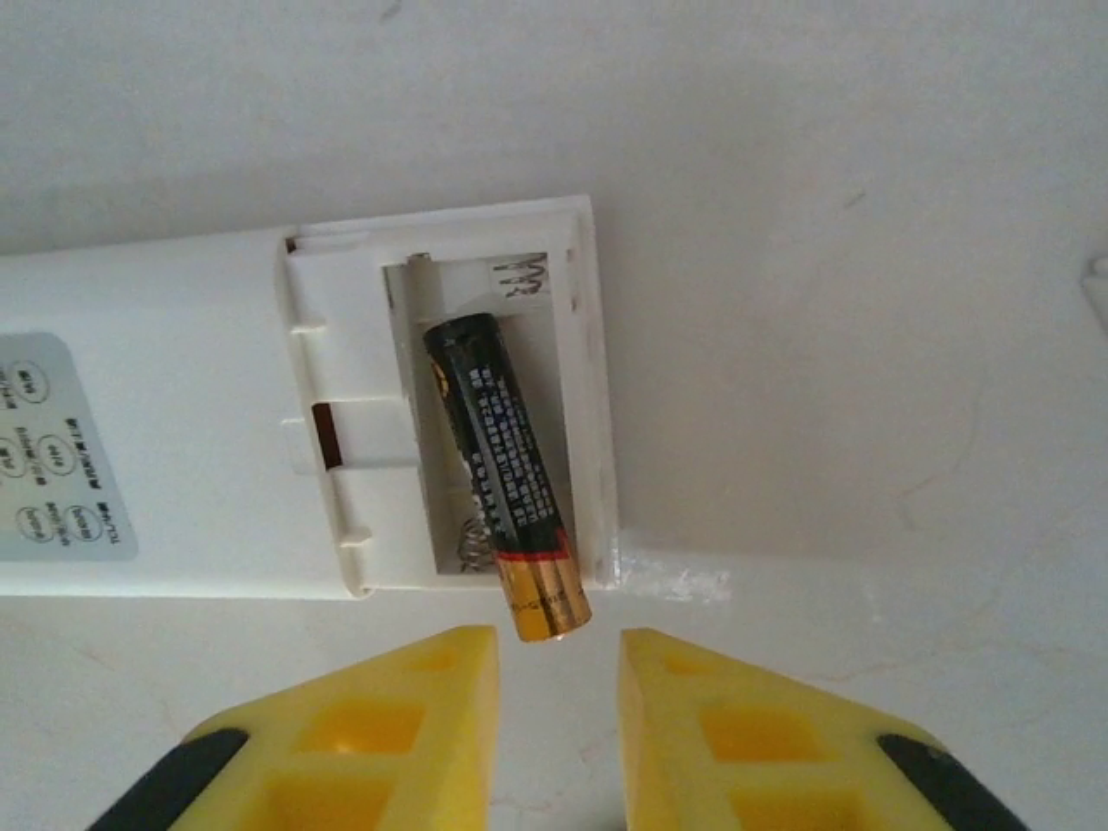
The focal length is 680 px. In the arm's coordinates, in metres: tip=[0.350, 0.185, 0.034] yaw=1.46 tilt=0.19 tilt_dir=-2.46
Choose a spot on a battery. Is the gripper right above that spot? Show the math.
Battery: pixel (497, 459)
Going straight down, the gripper lands at: (560, 658)
Error right in the picture ≈ -0.008 m
Error up in the picture ≈ 0.028 m
Picture right, in the arm's axes = (cos(yaw), sin(yaw)) = (cos(1.46), sin(1.46)) = (0.111, 0.994)
Picture up, in the arm's axes = (-sin(yaw), cos(yaw)) = (-0.994, 0.111)
Move = error right · picture right + error up · picture up = -0.008 · (0.111, 0.994) + 0.028 · (-0.994, 0.111) = (-0.029, -0.005) m
Goal = tip + move = (0.350, 0.185) + (-0.029, -0.005) = (0.321, 0.180) m
Distance to move = √((-0.029)² + (-0.005)²) = 0.029 m
Lined up (within 0.02 m)? 0.029 ≥ 0.02, so no
